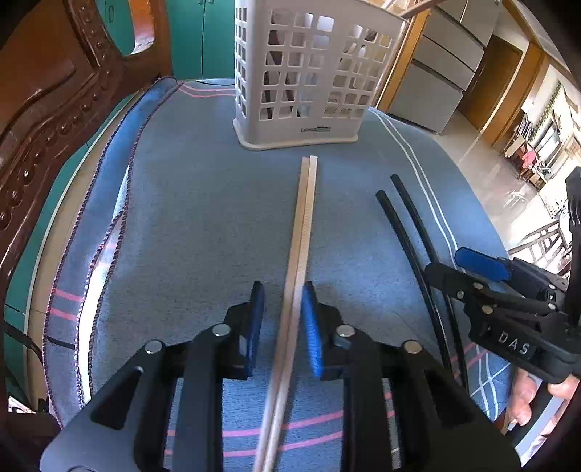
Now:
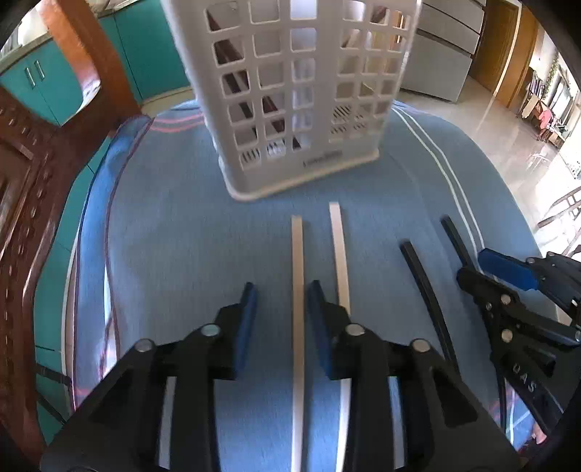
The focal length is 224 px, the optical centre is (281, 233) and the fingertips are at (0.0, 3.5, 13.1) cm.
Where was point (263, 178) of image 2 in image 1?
[270, 134]
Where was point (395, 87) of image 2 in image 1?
[375, 87]
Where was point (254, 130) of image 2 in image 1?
[275, 94]
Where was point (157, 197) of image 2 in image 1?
[179, 137]
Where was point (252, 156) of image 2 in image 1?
[269, 113]
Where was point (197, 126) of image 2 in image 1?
[217, 96]
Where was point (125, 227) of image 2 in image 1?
[150, 148]
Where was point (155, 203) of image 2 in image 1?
[177, 140]
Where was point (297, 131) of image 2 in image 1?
[302, 103]
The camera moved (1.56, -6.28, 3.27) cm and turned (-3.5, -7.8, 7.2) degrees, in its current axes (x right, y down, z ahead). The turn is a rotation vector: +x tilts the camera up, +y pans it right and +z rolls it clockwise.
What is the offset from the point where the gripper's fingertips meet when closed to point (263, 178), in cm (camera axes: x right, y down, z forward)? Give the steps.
Same point in image 1: (270, 134)
Lens distortion: too large to triangulate
Depth ≈ 14.9 cm
Right of the camera = (x - centre x) · depth / focal length = (263 - 281) · 14.9 / 224 = -1.2 cm
Down from the camera = (y - centre y) · depth / focal length = (178 - 233) · 14.9 / 224 = -3.7 cm
Offset = (right, down, depth) - fingertips = (-1.2, -3.7, 14.9) - (0.0, 3.5, 13.1) = (-1.2, -7.2, 1.8) cm
Between the fingers? no
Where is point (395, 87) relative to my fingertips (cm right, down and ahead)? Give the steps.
Same point in image 1: (375, 87)
Lens distortion: too large to triangulate
Depth ≈ 11.2 cm
Right of the camera ≈ 7.7 cm
Down from the camera ≈ -9.9 cm
Offset = (right, down, depth) - fingertips = (7.7, -9.9, 11.2) - (0.0, 3.5, 13.1) = (7.7, -13.4, -1.9) cm
Between the fingers? no
